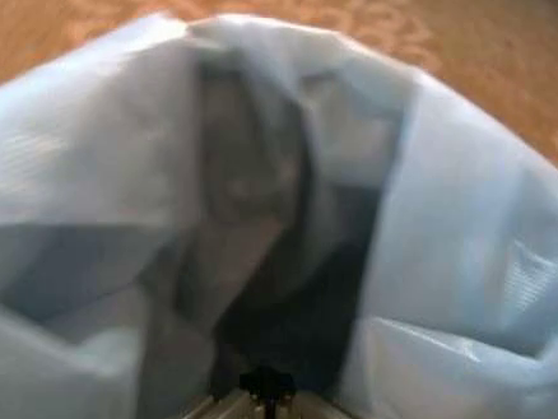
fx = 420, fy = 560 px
Measured from the camera, the farther of the spot at pixel (489, 42) and the spot at pixel (103, 24) is the spot at pixel (489, 42).
Between the spot at pixel (103, 24) and the spot at pixel (491, 28), the distance is 52.0 centimetres.
The estimated distance from the spot at pixel (552, 91) to the spot at pixel (542, 102) is 3.1 centimetres.
